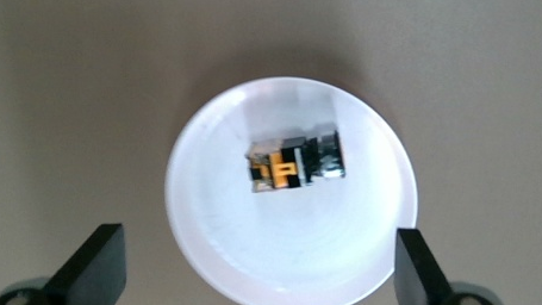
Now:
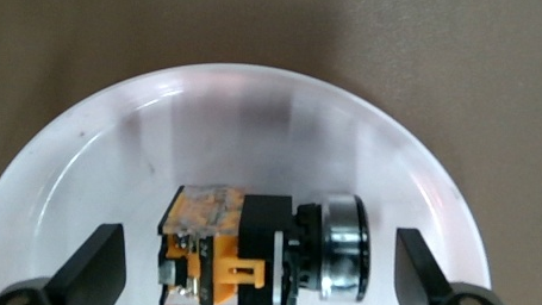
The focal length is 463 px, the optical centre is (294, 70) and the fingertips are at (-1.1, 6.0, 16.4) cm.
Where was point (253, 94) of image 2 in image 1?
[279, 92]
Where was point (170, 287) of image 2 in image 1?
[256, 181]
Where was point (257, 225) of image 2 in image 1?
[288, 147]
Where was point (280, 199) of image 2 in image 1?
[299, 138]
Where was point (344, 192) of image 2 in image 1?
[329, 129]
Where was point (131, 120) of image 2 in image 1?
[224, 115]
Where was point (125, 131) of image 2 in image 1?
[222, 121]
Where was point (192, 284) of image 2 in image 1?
[264, 179]
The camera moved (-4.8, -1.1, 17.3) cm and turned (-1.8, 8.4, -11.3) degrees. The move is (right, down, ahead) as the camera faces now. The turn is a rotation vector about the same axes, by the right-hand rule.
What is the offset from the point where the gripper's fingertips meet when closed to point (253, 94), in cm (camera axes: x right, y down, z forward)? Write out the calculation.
Same point in image 1: (279, 92)
Lens distortion: small
Corrected for the turn = (279, 92) rotated by (1.8, -8.4, 11.3) degrees = (208, 68)
Shift in x = 208 - 253 = -45 px
Pixels from centre = 208 - 294 = -86 px
Depth = (focal length * move right - pixels from centre * move ahead) / shift = (463 * (-4.8) - (-86) * 17.3) / (-45) = (-2222.4 - (-1487.8)) / (-45) = -734.6 / (-45) = 16.3 cm
Right of the camera = (x - centre x) * depth / focal length = (253 - 294) * 16.3 / 463 = -1.4 cm
Down from the camera = (y - centre y) * depth / focal length = (94 - 70) * 16.3 / 463 = 0.8 cm
Offset = (right, down, depth) - fingertips = (-1.4, 0.8, 16.3) - (-1.1, 6.0, 16.4) = (-0.3, -5.2, -0.1) cm
Would closing now pinch that exact spot? no
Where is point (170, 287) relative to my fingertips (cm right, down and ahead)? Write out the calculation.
Same point in image 1: (256, 181)
Lens distortion: small
Corrected for the turn = (256, 181) rotated by (1.8, -8.4, 11.3) degrees = (167, 152)
Shift in y = 152 - 287 = -135 px
Pixels from centre = 152 - 70 = 82 px
Depth = (focal length * move down - pixels from centre * move ahead) / shift = (463 * (-1.1) - 82 * 17.3) / (-135) = (-509.3 - 1418.6) / (-135) = -1927.9 / (-135) = 14.3 cm
Right of the camera = (x - centre x) * depth / focal length = (170 - 294) * 14.3 / 463 = -3.8 cm
Down from the camera = (y - centre y) * depth / focal length = (287 - 70) * 14.3 / 463 = 6.7 cm
Offset = (right, down, depth) - fingertips = (-3.8, 6.7, 14.3) - (-1.1, 6.0, 16.4) = (-2.7, 0.7, -2.1) cm
Would closing now pinch that exact spot? maybe
